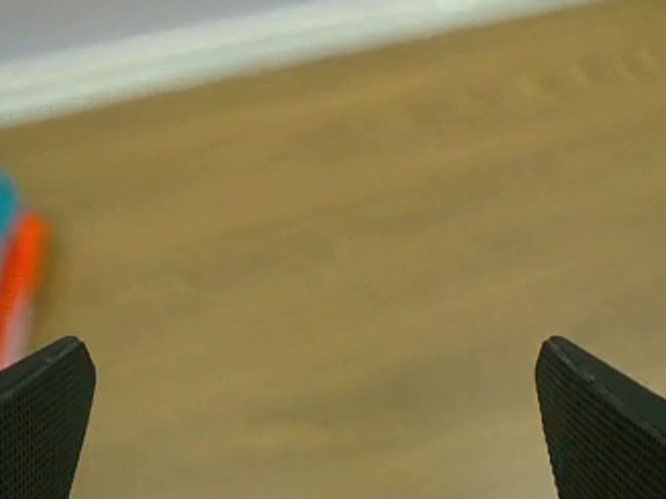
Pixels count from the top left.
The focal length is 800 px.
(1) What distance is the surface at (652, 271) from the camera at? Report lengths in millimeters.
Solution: Approx. 467 millimeters.
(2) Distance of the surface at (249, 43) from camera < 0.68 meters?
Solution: Yep.
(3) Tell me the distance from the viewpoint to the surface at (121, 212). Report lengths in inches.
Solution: Approx. 19.0 inches.
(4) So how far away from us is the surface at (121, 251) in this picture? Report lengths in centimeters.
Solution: Approx. 47.0 centimeters.
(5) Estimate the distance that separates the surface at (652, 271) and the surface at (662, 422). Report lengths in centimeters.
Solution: Approx. 39.7 centimeters.
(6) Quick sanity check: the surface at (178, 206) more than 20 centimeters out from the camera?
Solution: Yep.
